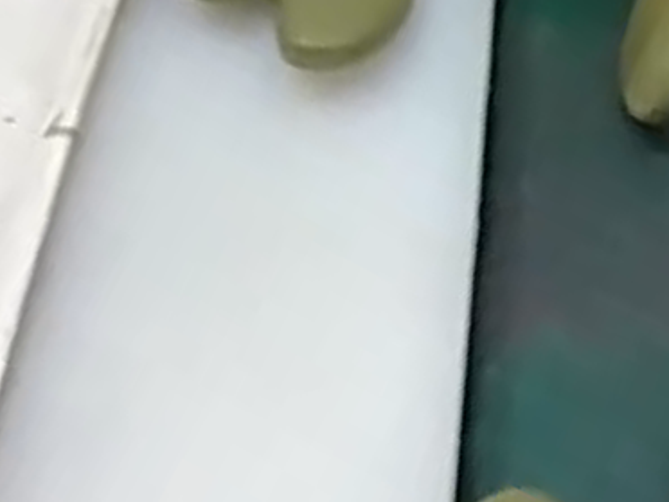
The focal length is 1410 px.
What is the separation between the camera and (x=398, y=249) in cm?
79.5

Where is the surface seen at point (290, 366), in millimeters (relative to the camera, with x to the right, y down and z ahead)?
(-23, 60, 741)

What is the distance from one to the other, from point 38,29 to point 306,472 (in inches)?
15.97

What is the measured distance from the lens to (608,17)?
3.155ft

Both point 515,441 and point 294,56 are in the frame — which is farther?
point 294,56

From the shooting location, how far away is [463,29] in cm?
90.6

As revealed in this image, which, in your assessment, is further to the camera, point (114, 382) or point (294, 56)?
point (294, 56)

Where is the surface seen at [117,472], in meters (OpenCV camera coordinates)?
(-0.105, 0.108, 0.696)

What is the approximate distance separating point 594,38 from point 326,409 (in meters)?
0.365

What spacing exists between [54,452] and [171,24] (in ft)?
0.983

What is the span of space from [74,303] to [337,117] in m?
0.192

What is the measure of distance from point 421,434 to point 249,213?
0.546ft

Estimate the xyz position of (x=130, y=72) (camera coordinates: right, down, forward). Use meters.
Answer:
(-0.121, -0.106, 0.871)

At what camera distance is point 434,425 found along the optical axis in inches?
28.40

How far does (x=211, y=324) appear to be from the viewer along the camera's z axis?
754 mm

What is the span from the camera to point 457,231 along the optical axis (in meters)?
0.806

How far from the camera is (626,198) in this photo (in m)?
0.829

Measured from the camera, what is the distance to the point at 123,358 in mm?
739

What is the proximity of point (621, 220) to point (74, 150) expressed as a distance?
1.057ft

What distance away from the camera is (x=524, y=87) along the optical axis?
91.5cm
